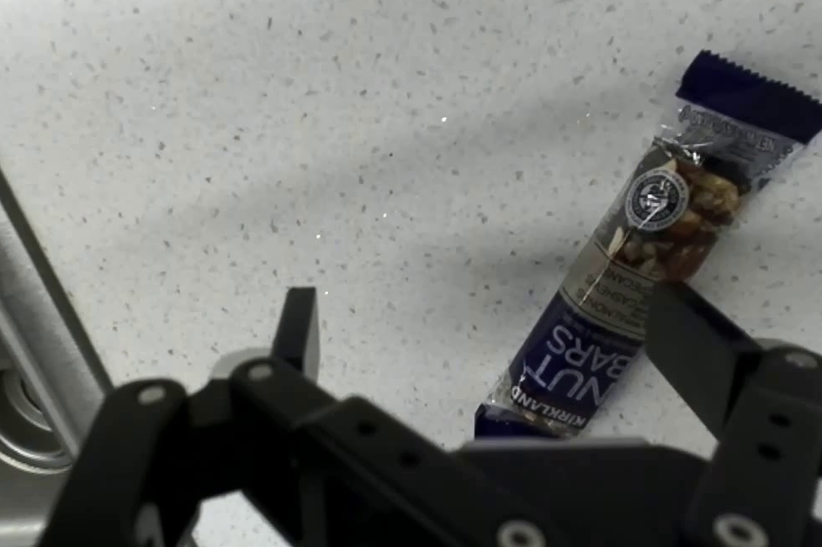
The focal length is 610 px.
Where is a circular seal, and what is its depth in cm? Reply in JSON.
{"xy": [654, 203], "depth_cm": 19.3}
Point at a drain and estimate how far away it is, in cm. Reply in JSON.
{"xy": [1, 407], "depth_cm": 53.0}
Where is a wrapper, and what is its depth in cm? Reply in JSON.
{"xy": [741, 123], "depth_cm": 18.6}
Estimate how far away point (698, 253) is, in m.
0.20
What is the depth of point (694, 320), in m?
0.14
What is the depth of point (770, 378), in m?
0.11
